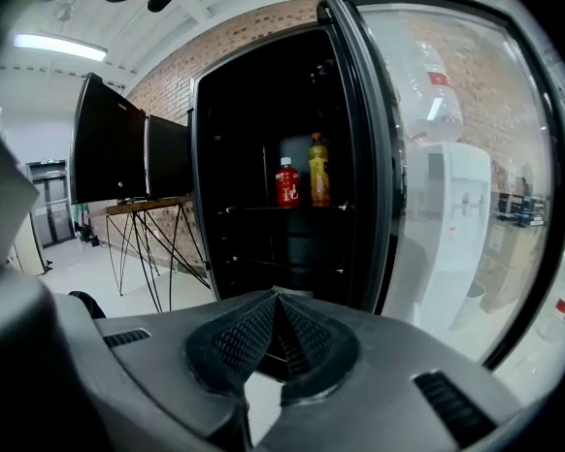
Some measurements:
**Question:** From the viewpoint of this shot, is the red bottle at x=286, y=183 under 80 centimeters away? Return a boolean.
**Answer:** true

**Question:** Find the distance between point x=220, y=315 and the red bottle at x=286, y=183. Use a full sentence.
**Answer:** In the real scene, point x=220, y=315 and the red bottle at x=286, y=183 are separated by 38.1 centimeters, point to point.

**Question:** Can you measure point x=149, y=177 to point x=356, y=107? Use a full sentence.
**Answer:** distance from point x=149, y=177 to point x=356, y=107 is roughly 100.0 centimeters

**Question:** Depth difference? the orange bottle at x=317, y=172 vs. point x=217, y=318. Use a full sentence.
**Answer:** In this image, the orange bottle at x=317, y=172 is behind point x=217, y=318 by roughly 33.8 centimeters.

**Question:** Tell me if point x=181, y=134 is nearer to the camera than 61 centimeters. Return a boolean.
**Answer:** false

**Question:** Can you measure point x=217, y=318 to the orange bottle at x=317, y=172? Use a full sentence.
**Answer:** The segment joining point x=217, y=318 and the orange bottle at x=317, y=172 has a length of 41.8 centimeters.

